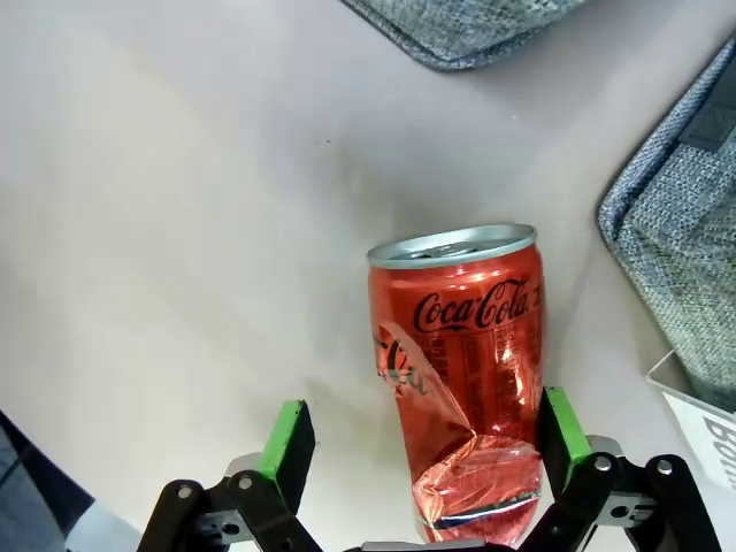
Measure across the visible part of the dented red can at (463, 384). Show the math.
Physical span: about 4.6 cm
Edges: (389, 384), (542, 384)
Span in pixels = 542 - 389 = 153 px
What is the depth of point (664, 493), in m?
0.073
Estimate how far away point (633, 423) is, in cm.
17.3
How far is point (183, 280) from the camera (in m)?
0.152
